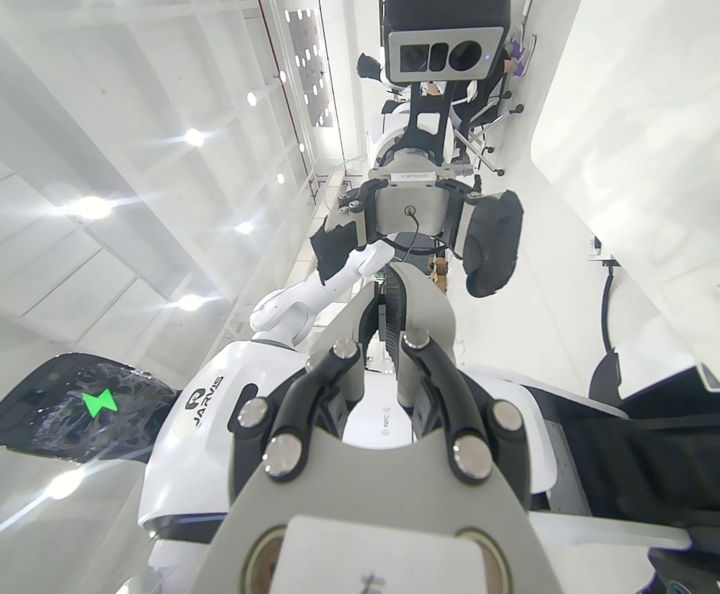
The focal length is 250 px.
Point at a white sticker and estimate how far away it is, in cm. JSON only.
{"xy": [323, 556], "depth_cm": 4.5}
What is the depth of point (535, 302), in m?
1.732
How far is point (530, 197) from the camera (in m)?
1.870
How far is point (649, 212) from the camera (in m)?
0.284
